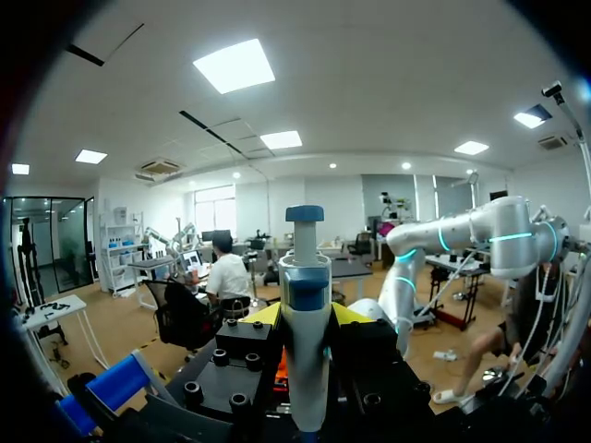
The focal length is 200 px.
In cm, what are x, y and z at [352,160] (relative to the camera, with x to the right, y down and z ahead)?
(101.9, -152.4, 394.3)

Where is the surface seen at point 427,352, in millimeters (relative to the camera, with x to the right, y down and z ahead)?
(1168, 1159, 1337)

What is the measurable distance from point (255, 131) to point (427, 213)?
5.226m

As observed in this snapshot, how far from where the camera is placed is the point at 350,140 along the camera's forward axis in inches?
122.57

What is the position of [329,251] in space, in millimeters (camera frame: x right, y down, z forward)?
(445, 375, 3556)

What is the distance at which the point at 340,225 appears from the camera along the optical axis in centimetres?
525.0

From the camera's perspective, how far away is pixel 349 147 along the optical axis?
3435mm

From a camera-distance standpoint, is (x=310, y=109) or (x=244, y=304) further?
(x=310, y=109)

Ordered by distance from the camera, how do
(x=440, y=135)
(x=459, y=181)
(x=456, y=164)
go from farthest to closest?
(x=459, y=181) → (x=456, y=164) → (x=440, y=135)

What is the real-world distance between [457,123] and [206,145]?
3.956 metres

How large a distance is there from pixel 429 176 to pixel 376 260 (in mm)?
3233

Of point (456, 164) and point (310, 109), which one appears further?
point (456, 164)

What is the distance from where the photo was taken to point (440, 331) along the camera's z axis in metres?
1.592

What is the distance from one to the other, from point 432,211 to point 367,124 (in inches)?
162.75

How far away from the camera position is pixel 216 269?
165.1 centimetres

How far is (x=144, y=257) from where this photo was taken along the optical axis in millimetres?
3599

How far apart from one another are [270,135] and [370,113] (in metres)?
1.510

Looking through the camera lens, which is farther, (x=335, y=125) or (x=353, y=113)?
(x=335, y=125)

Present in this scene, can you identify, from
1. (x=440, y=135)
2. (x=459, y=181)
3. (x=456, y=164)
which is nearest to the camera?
(x=440, y=135)

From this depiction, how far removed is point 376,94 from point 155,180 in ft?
16.542

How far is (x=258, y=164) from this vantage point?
3879mm

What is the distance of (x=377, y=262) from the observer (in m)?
4.720

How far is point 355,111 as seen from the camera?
2114mm
